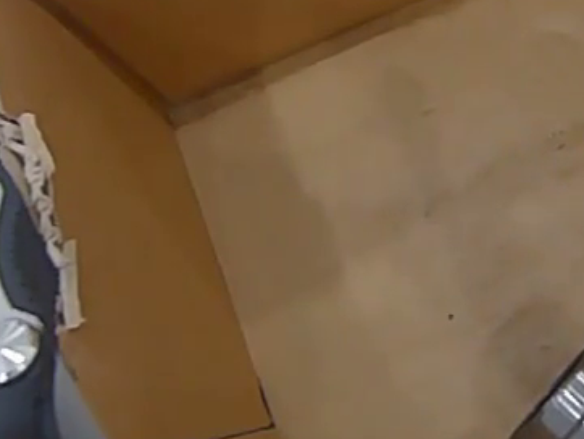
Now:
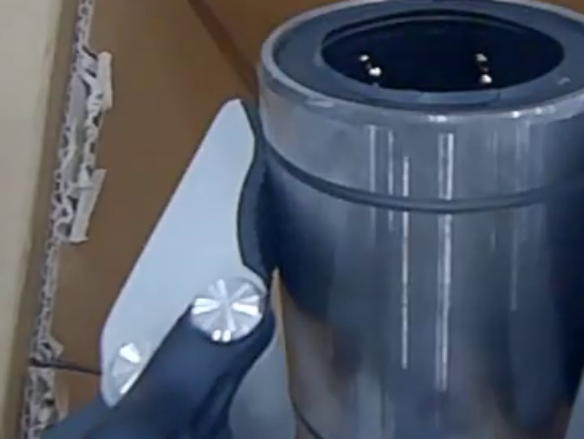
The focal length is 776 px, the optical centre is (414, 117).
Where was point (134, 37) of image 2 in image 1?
[42, 90]
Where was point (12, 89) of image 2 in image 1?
out of view
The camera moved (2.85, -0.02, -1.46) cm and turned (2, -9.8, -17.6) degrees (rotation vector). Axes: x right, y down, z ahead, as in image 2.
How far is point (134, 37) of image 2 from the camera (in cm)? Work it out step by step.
In image 1: (42, 90)
Lens distortion: small
Without the rotation = (42, 90) rotated by (-2, 9.8, 17.6) degrees = (213, 33)
Parallax in x = 213 - 134 = 79 px
Pixels from centre = 213 - 414 = -201 px
Depth = (focal length * move right - pixels from centre * move ahead) / parallax = (776 * 2.85 - (-201) * (-1.46)) / 79 = (2211.6 - 293.46) / 79 = 1918.14 / 79 = 24.3 cm
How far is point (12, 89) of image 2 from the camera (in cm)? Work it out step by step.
In image 1: out of view, so can't triangulate
Depth: about 20.8 cm
